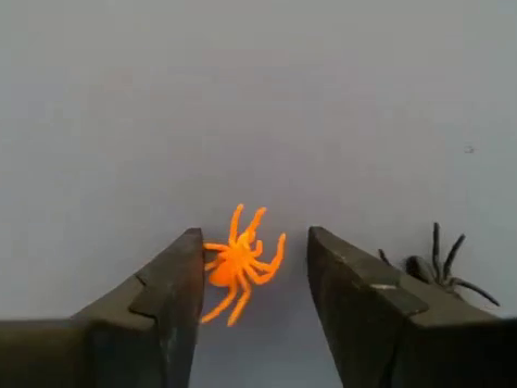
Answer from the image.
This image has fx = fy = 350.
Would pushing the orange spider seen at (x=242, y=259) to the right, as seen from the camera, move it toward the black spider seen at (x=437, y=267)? yes
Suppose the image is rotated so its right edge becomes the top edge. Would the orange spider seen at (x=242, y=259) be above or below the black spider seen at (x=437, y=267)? below
